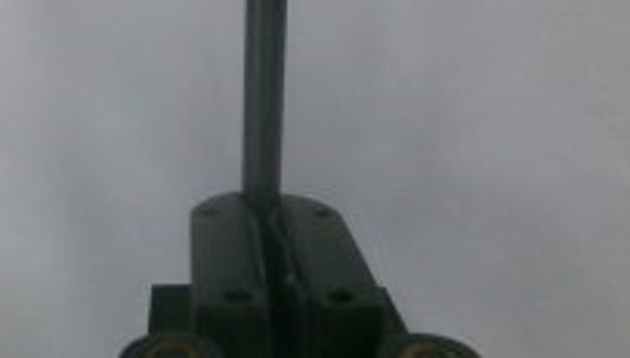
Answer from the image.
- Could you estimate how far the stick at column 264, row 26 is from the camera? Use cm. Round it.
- 8 centimetres
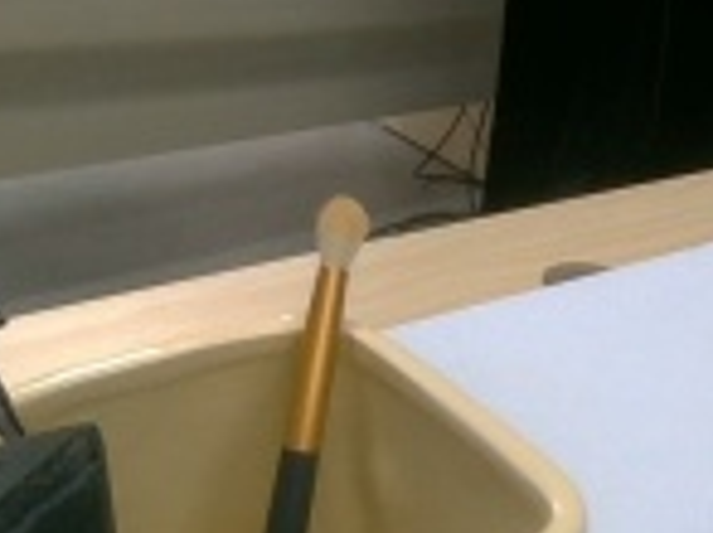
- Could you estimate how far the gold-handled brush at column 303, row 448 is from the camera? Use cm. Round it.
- 20 centimetres
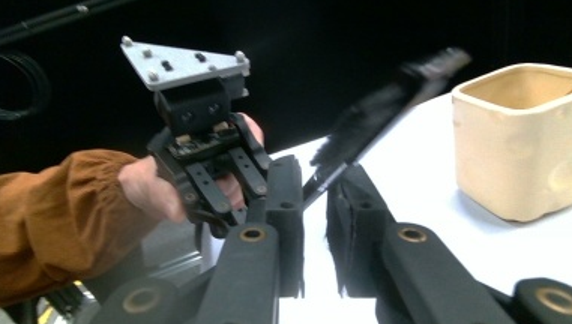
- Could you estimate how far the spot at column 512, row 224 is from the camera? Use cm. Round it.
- 28 centimetres
